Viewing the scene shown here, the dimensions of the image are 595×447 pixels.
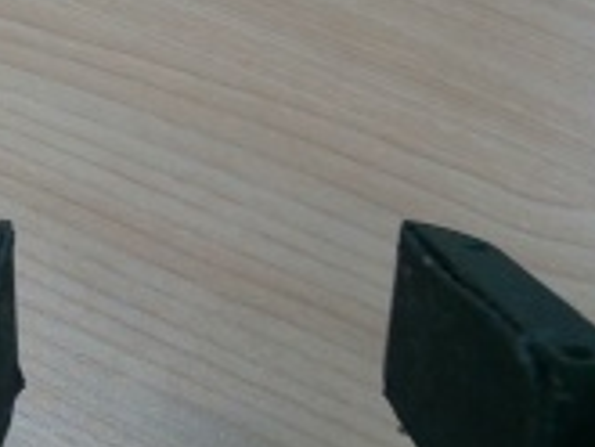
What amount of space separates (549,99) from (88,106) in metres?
0.11

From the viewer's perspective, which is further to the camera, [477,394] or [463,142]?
[463,142]

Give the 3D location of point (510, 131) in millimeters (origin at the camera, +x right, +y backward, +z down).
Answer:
(47, -193, -21)

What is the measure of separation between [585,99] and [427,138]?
0.144 ft

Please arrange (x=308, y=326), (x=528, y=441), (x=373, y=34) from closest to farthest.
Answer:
(x=528, y=441)
(x=308, y=326)
(x=373, y=34)

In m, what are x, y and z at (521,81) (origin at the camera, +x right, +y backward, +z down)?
(0.052, -0.204, -0.035)

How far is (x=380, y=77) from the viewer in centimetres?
19.6

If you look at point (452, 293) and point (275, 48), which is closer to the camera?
point (452, 293)

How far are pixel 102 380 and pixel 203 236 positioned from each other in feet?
0.12

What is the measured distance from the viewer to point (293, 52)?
196mm

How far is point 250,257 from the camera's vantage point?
0.516 ft

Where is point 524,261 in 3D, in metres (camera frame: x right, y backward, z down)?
(0.044, -0.170, 0.008)

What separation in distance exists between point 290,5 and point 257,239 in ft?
0.25

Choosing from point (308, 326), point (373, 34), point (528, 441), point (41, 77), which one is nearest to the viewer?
point (528, 441)

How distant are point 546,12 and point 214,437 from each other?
0.15 meters

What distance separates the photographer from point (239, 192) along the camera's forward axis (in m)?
0.17

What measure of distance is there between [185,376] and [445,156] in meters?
0.08

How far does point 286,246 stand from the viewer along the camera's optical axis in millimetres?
161

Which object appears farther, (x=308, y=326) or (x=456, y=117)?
(x=456, y=117)

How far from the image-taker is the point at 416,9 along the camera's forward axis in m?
0.21

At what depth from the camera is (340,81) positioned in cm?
19.3

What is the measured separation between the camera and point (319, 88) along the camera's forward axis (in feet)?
0.62

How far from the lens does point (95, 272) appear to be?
0.485 ft
